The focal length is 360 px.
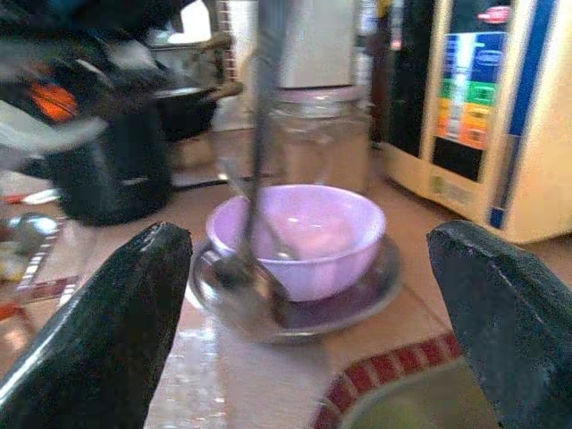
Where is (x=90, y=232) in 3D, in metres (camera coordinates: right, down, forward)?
(-0.241, 0.028, 0.444)

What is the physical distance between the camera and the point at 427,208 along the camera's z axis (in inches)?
17.20

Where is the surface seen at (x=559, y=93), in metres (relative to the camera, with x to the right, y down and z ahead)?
(0.209, -0.089, 0.270)

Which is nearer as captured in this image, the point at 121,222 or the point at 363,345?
the point at 363,345

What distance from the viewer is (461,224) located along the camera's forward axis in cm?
9.2

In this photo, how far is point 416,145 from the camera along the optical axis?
1.374 feet

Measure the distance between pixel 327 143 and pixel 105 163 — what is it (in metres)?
0.260

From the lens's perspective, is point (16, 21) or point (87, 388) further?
point (16, 21)

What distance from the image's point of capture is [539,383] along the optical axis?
0.197ft

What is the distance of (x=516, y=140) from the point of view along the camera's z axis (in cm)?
30.0

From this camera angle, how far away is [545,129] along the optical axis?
282 millimetres

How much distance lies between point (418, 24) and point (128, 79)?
375 mm

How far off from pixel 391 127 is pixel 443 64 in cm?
11.5

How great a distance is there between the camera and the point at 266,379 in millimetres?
238

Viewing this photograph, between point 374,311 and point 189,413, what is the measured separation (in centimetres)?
13.5

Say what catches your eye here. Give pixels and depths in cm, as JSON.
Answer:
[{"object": "purple bowl", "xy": [299, 236], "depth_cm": 35.1}]

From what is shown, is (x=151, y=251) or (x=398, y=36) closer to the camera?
(x=151, y=251)

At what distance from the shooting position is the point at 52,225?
17.93 inches
